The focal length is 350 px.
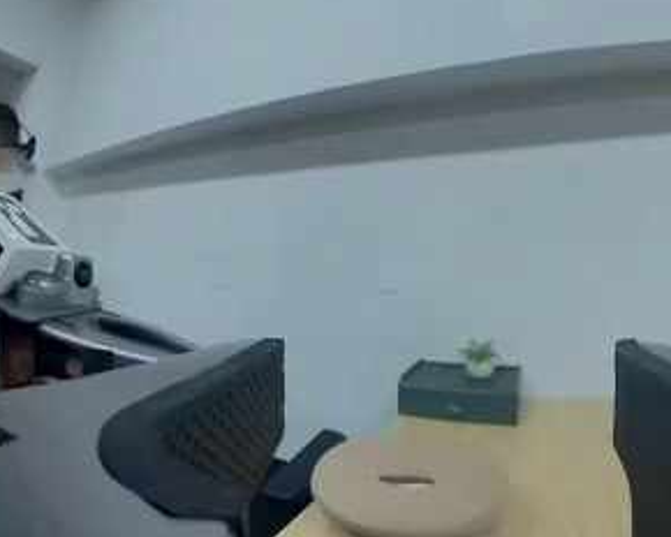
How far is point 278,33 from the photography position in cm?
88.1

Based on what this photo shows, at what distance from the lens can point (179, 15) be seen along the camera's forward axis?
1.162 m

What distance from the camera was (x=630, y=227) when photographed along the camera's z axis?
0.580 metres

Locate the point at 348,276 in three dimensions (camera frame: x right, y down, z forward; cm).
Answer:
(3.3, 2.2, 96.3)

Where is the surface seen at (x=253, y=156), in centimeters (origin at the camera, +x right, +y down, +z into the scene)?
(-27.6, -34.8, 113.1)

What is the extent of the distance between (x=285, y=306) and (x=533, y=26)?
976mm

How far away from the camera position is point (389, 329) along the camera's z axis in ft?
2.990

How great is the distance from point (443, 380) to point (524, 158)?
1.764ft

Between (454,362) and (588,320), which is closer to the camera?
(588,320)

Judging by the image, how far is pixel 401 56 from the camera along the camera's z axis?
68.3 centimetres

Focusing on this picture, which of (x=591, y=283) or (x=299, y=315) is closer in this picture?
(x=591, y=283)

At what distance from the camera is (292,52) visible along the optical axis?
0.851 metres

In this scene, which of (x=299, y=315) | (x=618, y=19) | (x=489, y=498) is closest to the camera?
(x=489, y=498)

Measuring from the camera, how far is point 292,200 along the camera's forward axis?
1049 mm

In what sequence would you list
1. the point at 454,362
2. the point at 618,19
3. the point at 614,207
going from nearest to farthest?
the point at 618,19 < the point at 614,207 < the point at 454,362

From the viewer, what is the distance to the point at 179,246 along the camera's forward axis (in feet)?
4.412

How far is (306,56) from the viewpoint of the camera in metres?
0.826

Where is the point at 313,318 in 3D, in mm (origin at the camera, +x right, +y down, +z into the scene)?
(-62, 138, 1032)

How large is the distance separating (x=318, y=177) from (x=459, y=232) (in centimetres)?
43.6

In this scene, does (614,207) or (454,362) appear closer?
(614,207)

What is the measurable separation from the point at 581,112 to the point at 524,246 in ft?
1.155

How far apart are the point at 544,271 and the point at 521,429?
338 mm

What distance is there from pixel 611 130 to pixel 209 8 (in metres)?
1.355
